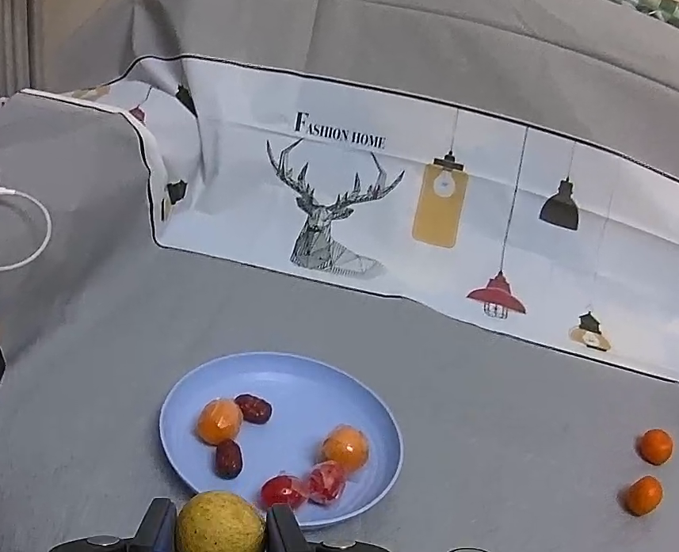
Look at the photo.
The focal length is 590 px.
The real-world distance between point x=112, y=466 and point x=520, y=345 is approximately 48.4 cm.
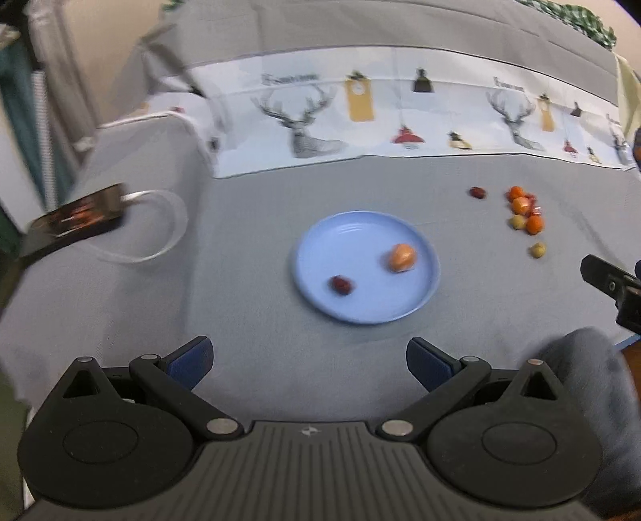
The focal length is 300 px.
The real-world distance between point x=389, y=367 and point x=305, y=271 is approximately 16.9 cm.
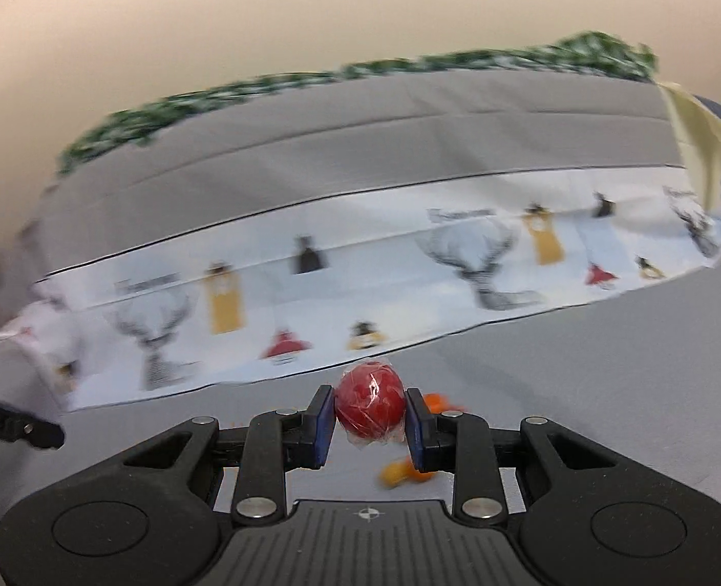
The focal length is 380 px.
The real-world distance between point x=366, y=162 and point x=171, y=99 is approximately 47.5 cm.
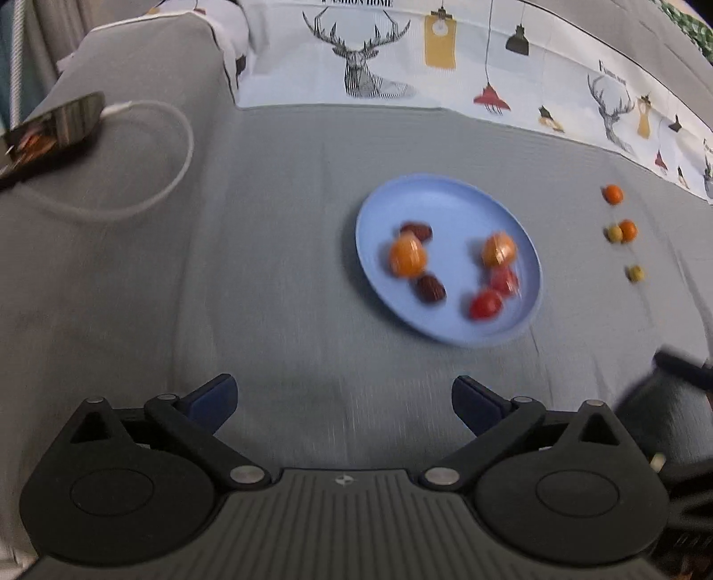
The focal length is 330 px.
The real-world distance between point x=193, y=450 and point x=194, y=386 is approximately 19.8 cm.
